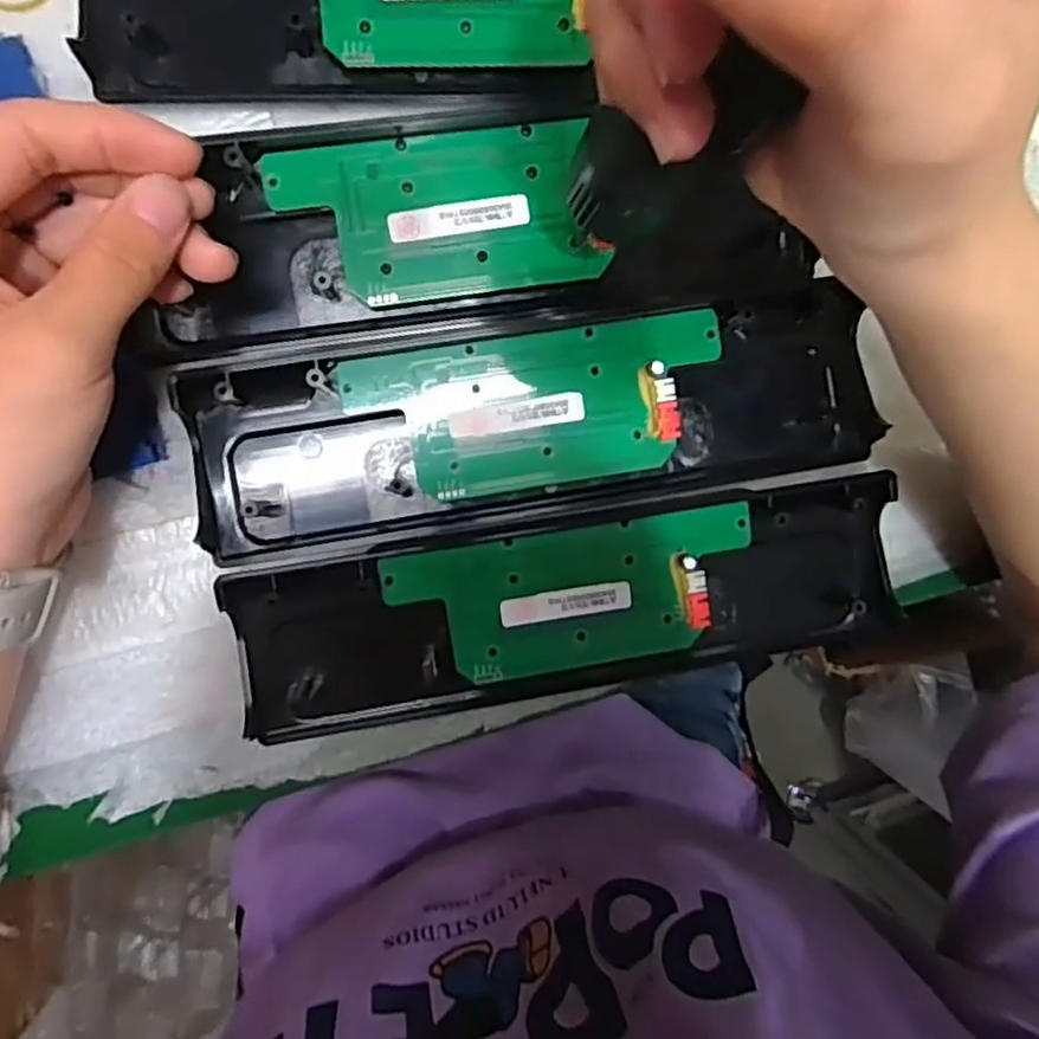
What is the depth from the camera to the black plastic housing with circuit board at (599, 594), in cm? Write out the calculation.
Edges: (242, 663), (884, 555)
True size parallel to the image plane ≈ 24.3 cm
Apparent size = √((884 - 242)² + (663 - 555)²) = 651 px
Focal length ≈ 750 px
Depth = focal length · true size / apparent size = 750 · 24.3 / 651 = 28.0 cm
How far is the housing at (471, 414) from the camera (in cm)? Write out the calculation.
Edges: (195, 473), (866, 377)
True size parallel to the image plane ≈ 24.9 cm
Apparent size = √((866 - 195)² + (473 - 377)²) = 678 px
Depth = focal length · true size / apparent size = 750 · 24.9 / 678 = 27.5 cm
